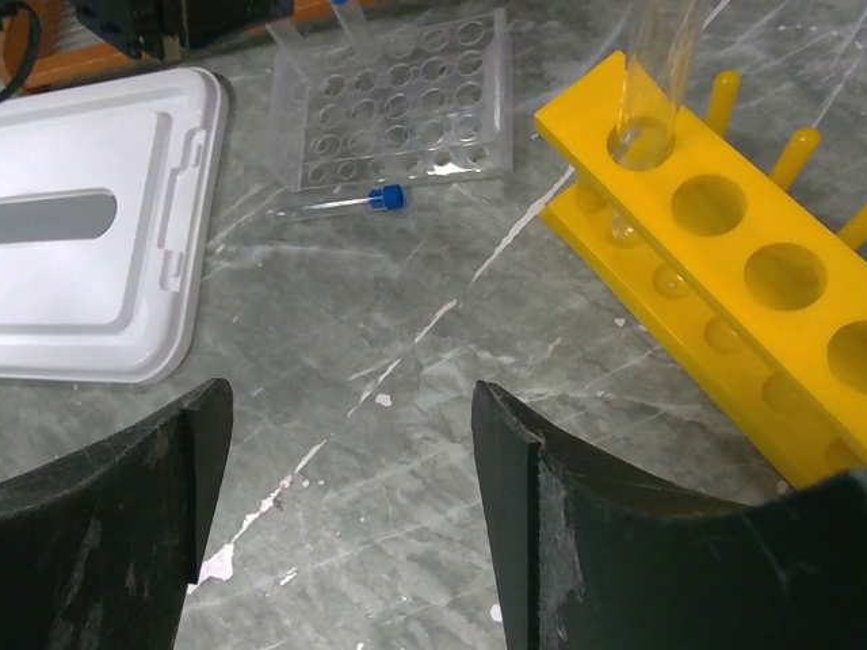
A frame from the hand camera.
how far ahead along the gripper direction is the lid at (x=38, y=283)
The approach depth from the fingertips to the lid at (x=38, y=283) is about 7.4 inches.
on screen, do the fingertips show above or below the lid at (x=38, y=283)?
In the image, the fingertips are below the lid at (x=38, y=283).
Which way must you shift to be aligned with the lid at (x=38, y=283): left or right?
To bring the tool in line with the lid at (x=38, y=283), nudge it left.
